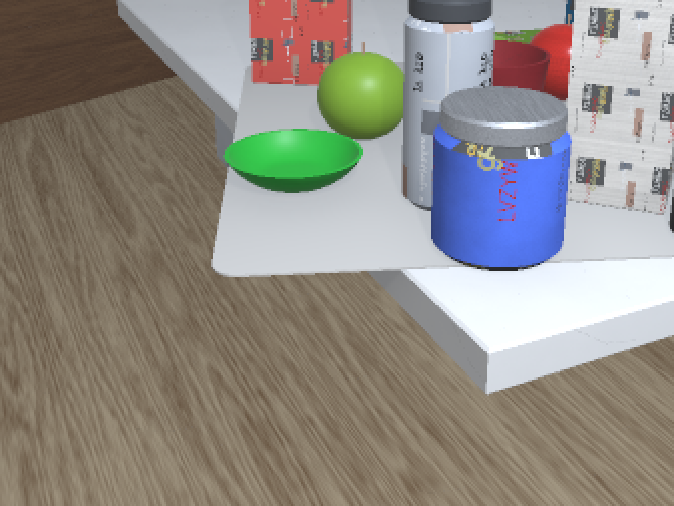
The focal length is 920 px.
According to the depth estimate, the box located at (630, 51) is 58.7 cm from the camera.
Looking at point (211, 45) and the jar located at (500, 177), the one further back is point (211, 45).
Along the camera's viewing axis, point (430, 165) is 61.8 cm out.
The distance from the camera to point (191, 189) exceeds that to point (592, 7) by 217.7 cm.
